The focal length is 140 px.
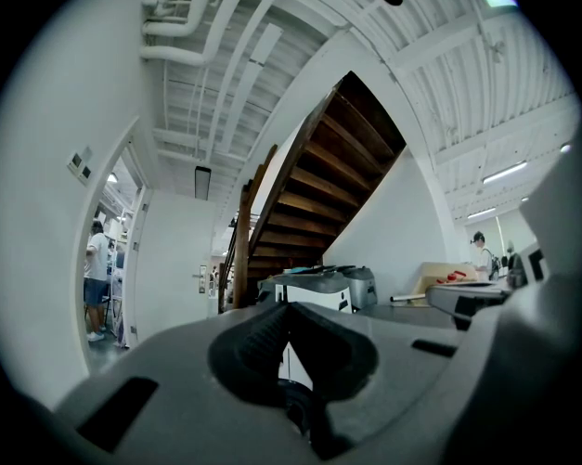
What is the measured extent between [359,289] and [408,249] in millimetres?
784

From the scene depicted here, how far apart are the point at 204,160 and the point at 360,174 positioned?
6.240ft

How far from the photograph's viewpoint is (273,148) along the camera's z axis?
1352 mm

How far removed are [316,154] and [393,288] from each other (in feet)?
5.609

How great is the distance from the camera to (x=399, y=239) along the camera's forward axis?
4.730 ft

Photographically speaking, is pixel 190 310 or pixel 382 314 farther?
pixel 190 310

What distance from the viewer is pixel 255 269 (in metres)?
2.184

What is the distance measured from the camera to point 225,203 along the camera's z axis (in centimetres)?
289.7

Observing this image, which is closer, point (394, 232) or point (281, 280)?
point (281, 280)

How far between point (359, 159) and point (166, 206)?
228.7 centimetres

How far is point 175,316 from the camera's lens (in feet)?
3.762

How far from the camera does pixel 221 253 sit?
586.2 centimetres

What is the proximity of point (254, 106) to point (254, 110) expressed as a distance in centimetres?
5.2

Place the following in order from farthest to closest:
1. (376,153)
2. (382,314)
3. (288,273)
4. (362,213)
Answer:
(362,213) → (376,153) → (288,273) → (382,314)

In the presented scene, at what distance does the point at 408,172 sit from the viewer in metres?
1.388

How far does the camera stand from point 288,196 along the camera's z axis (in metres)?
1.420

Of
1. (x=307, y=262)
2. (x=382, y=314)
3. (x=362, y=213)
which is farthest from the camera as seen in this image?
(x=307, y=262)

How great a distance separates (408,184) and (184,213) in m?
2.785

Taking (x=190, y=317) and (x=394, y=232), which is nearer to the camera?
(x=190, y=317)

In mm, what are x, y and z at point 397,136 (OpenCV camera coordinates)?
(1282, -1147, 1243)

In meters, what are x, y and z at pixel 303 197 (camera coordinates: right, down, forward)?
(0.148, -0.403, 1.562)

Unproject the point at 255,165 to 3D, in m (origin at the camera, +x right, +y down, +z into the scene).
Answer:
(-0.437, -0.833, 1.612)

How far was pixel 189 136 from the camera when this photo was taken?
103.6 centimetres
